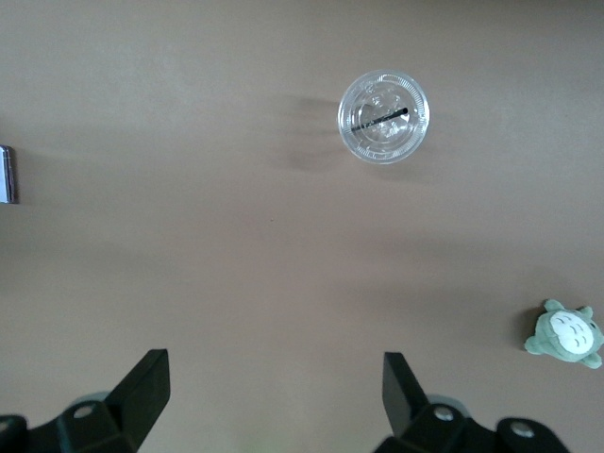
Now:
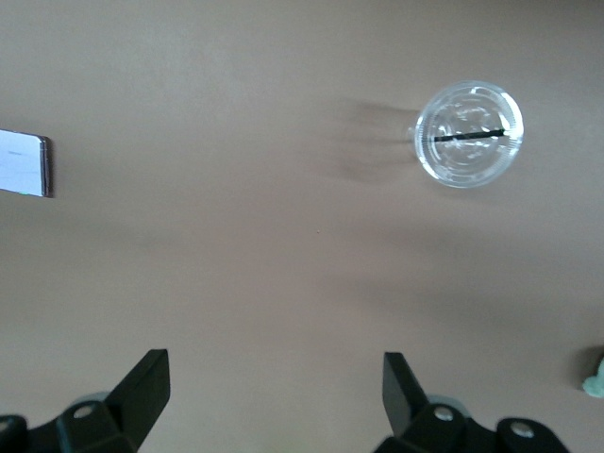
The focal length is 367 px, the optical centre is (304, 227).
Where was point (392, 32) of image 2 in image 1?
[323, 34]
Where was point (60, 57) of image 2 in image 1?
[19, 70]
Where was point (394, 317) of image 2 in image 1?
[349, 295]
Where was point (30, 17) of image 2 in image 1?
out of view
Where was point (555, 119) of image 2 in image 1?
[474, 104]
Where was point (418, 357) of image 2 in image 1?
[374, 331]
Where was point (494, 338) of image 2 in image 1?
[441, 308]
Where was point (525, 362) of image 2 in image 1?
[472, 329]
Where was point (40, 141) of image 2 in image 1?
[3, 150]
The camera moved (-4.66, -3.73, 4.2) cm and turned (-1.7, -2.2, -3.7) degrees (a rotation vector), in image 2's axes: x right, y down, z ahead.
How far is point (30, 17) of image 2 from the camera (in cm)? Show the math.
Same point in image 1: out of view, so can't triangulate
Estimated depth ~ 48.1 cm
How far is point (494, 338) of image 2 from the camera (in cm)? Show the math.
Same point in image 1: (441, 308)
Lens distortion: small
With the camera's turn undone = (441, 308) rotated by (1.7, 2.2, 3.7) degrees = (451, 307)
Shift in x = 451 - 494 = -43 px
Pixels from centre = 451 - 304 = 147 px
Depth = (focal length * move right - pixels from centre * move ahead) / shift = (367 * (-4.66) - 147 * 4.2) / (-43) = (-1710.22 - 617.4) / (-43) = -2327.62 / (-43) = 54.1 cm
